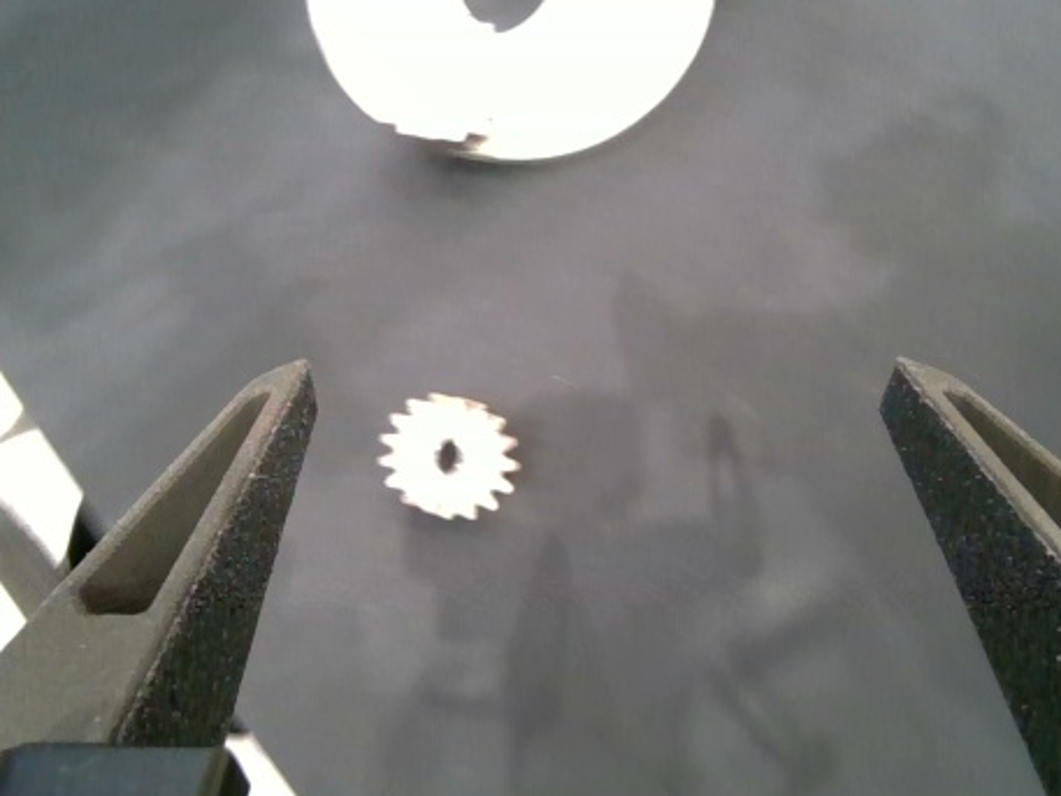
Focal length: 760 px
* **object width the smaller gear:** 4.3 centimeters
* **the smaller gear range from camera:** 26.4 centimeters
